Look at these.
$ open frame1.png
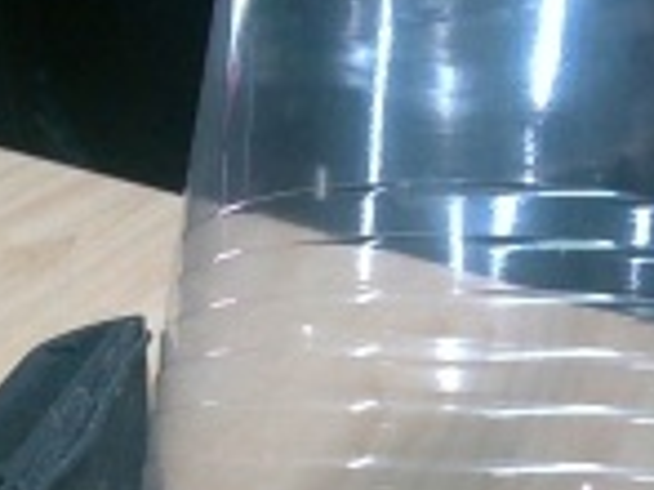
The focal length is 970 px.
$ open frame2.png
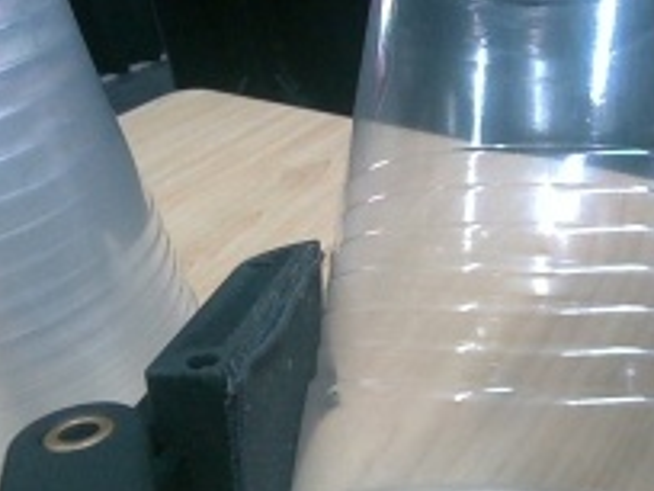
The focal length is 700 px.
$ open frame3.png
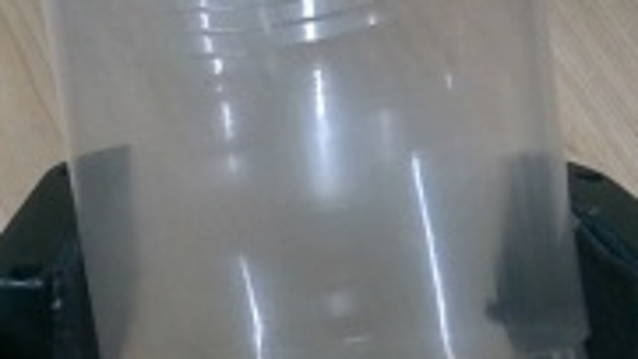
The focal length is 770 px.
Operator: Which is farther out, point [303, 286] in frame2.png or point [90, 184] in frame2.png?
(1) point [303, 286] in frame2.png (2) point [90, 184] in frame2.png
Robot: (2)
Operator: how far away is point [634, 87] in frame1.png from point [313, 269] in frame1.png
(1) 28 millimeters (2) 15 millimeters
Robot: (1)
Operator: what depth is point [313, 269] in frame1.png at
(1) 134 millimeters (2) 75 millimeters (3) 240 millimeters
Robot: (2)
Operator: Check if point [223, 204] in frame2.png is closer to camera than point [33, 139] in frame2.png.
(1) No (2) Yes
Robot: (1)
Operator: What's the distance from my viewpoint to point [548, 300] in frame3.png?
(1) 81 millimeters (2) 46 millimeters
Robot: (1)
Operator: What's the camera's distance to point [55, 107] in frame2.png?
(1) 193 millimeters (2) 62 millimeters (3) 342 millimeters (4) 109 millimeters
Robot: (4)
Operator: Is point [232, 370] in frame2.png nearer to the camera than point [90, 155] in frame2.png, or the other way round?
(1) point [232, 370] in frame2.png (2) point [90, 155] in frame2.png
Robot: (1)
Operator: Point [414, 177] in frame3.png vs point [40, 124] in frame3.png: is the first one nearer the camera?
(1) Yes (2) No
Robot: (1)
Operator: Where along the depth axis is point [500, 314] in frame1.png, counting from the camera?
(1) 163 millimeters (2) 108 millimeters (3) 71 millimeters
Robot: (3)
